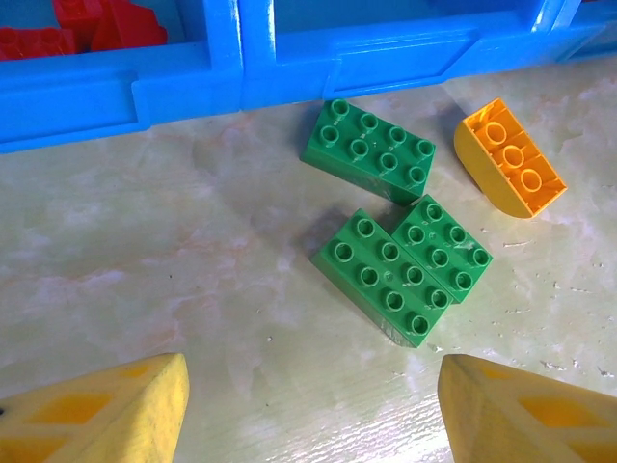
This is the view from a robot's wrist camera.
- Would it be wrong to say the part of the blue tray at (89,95) is in the left half of the picture?
- no
- In the image, which direction should the green brick at (369,151) be nudged to increase its distance from the orange lego at (497,153), left or right?
- left
- If a text caption were centered exactly between the orange lego at (497,153) and the green brick at (369,151), on which side of the caption would the orange lego at (497,153) be: left or right?
- right
